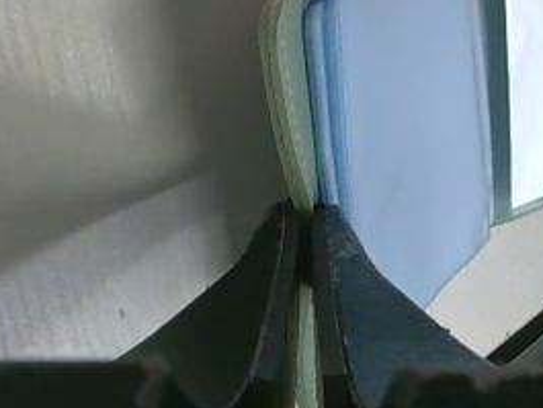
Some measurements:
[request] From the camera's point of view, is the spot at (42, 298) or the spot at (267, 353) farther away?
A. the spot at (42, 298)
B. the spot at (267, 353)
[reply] A
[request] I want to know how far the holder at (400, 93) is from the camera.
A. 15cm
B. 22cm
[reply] A
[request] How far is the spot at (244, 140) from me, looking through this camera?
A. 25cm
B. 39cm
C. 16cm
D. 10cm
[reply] C
